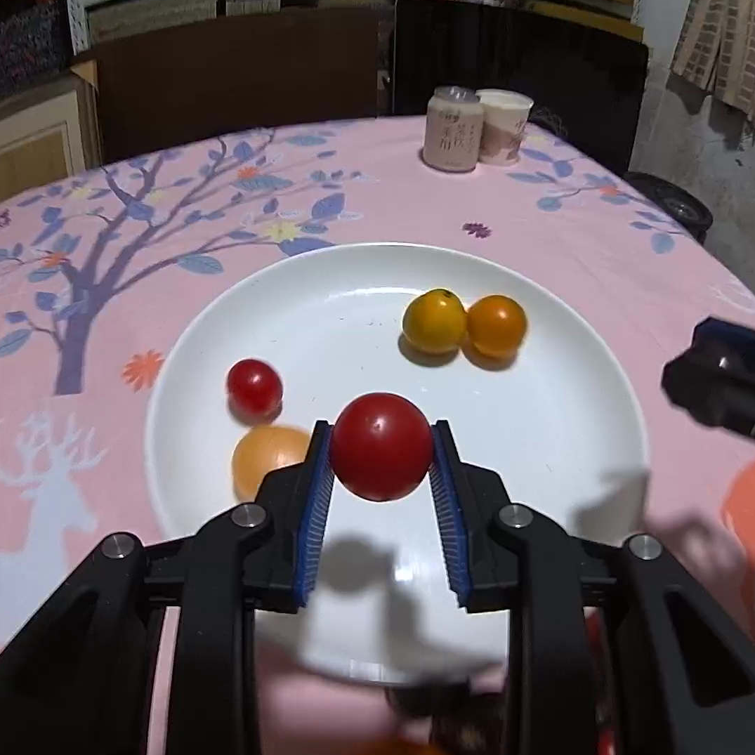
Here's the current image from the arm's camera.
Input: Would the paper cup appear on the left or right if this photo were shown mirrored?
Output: left
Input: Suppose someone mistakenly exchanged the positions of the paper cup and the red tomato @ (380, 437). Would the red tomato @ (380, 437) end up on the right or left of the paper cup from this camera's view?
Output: right
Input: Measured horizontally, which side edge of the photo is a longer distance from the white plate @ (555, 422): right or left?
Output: left
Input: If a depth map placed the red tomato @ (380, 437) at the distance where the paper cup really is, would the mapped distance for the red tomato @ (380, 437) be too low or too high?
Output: too high
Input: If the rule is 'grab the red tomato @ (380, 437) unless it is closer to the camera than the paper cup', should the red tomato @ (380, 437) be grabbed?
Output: no
